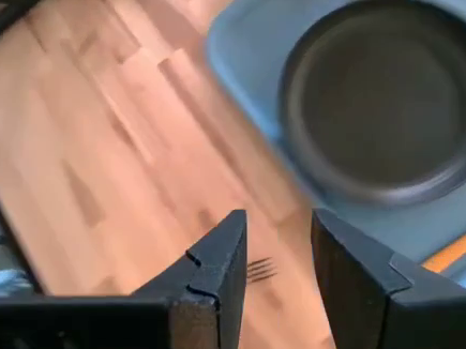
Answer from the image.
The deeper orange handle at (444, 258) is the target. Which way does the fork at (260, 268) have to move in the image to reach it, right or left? right
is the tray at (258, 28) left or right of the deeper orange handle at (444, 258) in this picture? left
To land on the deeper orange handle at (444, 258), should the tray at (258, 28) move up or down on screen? down
